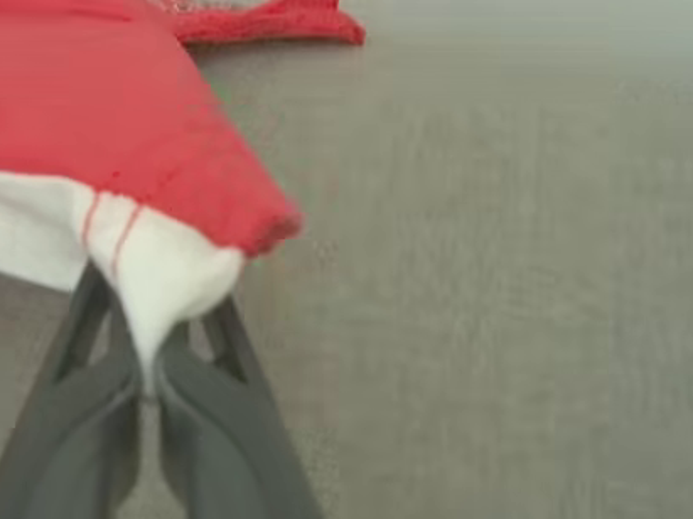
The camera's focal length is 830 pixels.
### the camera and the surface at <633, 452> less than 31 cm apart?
yes

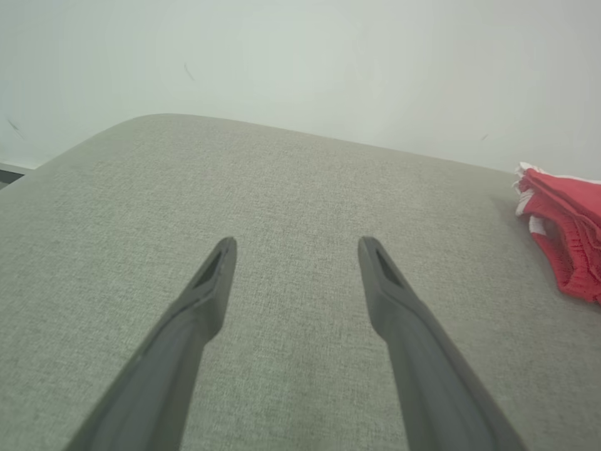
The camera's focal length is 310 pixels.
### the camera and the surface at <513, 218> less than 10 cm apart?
no

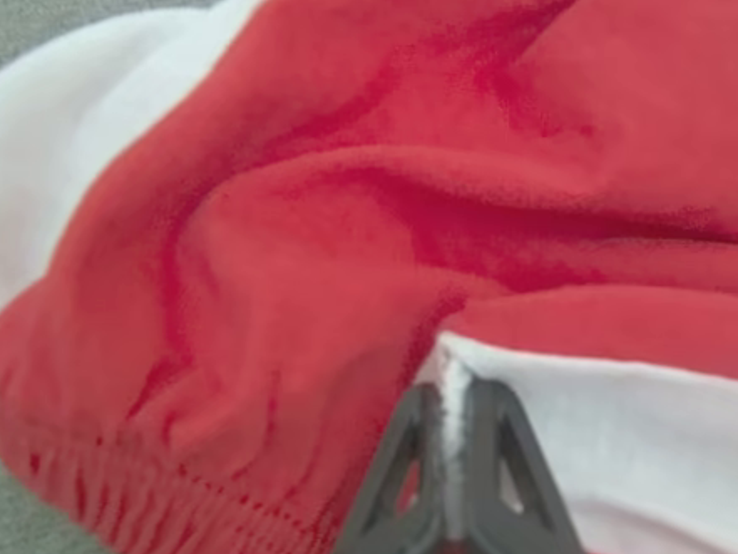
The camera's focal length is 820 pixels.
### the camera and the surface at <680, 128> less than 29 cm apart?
yes

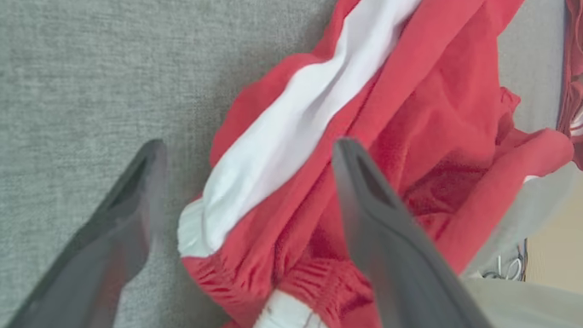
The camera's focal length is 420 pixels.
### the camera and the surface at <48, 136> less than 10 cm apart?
no

